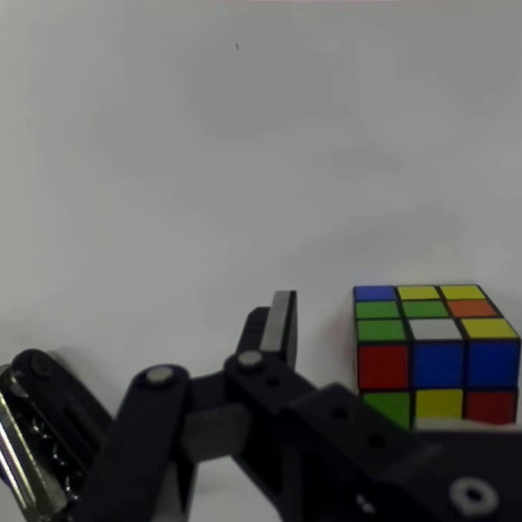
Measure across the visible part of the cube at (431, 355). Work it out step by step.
True size ≈ 5.3 cm
Edge pixels: (355, 357), (520, 354)
Size in pixels = √((520 - 355)² + (357 - 354)²) = 165 px
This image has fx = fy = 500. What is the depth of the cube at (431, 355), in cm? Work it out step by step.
Distance from the camera = focal length · true size / size in pixels = 500 · 5.3 / 165 = 16.1 cm
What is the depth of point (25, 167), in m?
0.197
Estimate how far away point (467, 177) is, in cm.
19.6
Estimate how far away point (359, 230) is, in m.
0.203
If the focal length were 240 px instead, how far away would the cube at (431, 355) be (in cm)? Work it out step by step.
Distance from the camera = focal length · true size / size in pixels = 240 · 5.3 / 165 = 7.7 cm
